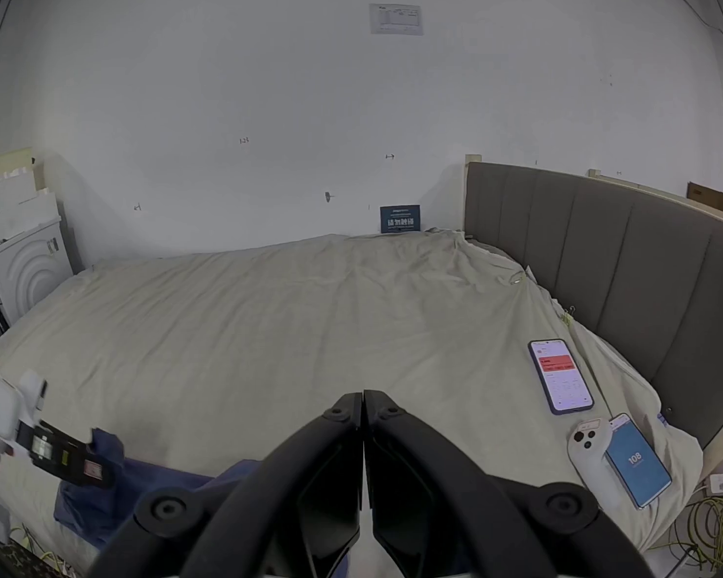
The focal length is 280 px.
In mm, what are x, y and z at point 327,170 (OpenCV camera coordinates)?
(-144, -486, 1073)

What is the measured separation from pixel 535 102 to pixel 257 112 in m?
1.27

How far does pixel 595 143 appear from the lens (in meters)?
1.02

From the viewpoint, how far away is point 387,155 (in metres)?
1.06

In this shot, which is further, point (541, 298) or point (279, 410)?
point (541, 298)

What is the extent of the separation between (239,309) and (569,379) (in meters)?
0.71

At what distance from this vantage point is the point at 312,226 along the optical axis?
117.3 cm

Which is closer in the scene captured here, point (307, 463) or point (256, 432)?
point (307, 463)

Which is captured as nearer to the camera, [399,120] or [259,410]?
[259,410]

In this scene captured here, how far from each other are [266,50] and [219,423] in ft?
4.18

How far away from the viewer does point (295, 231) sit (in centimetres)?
117.7

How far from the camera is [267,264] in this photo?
90.5 cm

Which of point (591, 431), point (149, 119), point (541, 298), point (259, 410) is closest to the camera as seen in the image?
point (591, 431)

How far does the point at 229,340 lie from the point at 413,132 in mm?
1023

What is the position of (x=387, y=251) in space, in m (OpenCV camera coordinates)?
(0.087, -0.125, 0.922)

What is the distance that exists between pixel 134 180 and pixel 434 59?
58.70 inches

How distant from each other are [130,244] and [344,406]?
161.2cm

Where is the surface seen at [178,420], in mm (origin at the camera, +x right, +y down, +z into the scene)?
(-292, 213, 352)

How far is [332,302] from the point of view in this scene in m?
0.66

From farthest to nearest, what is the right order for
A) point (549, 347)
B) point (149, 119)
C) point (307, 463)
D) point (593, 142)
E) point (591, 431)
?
point (593, 142) > point (149, 119) > point (549, 347) > point (591, 431) > point (307, 463)

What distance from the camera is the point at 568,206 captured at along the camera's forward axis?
46.7cm

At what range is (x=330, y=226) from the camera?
117.8 centimetres

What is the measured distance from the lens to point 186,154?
3.213 feet
